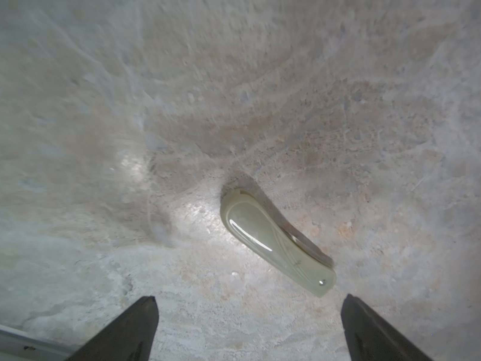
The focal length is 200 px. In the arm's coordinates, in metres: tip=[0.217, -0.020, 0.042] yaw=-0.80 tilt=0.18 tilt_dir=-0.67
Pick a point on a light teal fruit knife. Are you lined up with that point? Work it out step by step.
Light teal fruit knife: at (247, 221)
Going straight down, the gripper lands at: (242, 253)
Offset right in the picture: about 0.003 m
Offset up in the picture: about 0.025 m
Picture right, in the arm's axes = (cos(yaw), sin(yaw)) = (cos(-0.80), sin(-0.80)) = (0.697, -0.717)
Picture up, in the arm's axes = (-sin(yaw), cos(yaw)) = (0.717, 0.697)
Move = offset right * picture right + offset up * picture up = 0.003 * (0.697, -0.717) + 0.025 * (0.717, 0.697) = (0.020, 0.015) m
New position = tip + move = (0.217, -0.020) + (0.020, 0.015) = (0.237, -0.005) m
Distance to move = sqrt(0.020^2 + 0.015^2) = 0.025 m
Lined up (within 0.02 m)? 0.025 >= 0.02, so no
